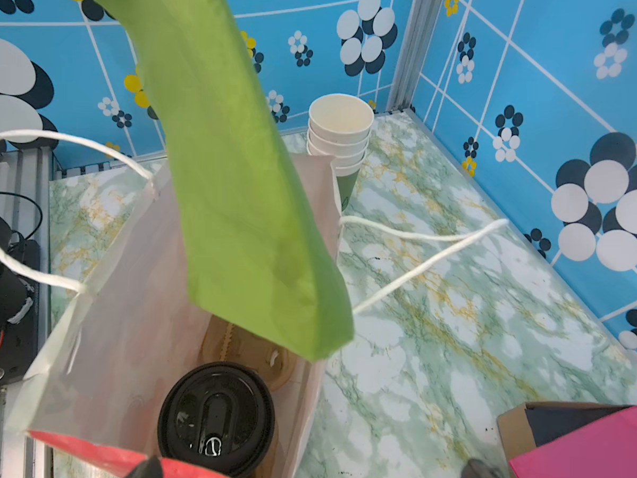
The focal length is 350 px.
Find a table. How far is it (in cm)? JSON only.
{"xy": [311, 465], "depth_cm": 38.6}
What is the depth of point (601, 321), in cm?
52.9
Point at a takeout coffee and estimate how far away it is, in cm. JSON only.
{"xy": [216, 421], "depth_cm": 26.7}
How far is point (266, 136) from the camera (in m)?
0.11
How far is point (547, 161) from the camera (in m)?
0.57
